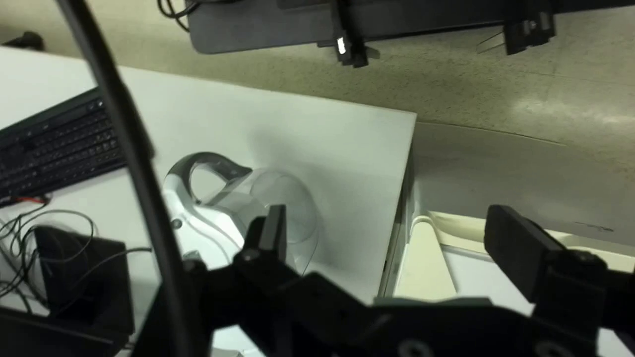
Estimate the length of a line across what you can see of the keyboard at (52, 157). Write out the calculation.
True size ≈ 16.2 cm
Endpoints: (36, 114), (64, 187)
Size in pixels = √((64 − 36)² + (187 − 114)²) = 78 px
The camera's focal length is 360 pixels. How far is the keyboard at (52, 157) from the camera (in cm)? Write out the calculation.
Depth = focal length × true size / size in pixels = 360 × 16.2 / 78 = 74.8 cm
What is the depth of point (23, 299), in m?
0.947
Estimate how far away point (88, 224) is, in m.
0.819
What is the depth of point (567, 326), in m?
0.079
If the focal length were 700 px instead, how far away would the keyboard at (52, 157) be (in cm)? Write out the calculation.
Depth = focal length × true size / size in pixels = 700 × 16.2 / 78 = 145.4 cm
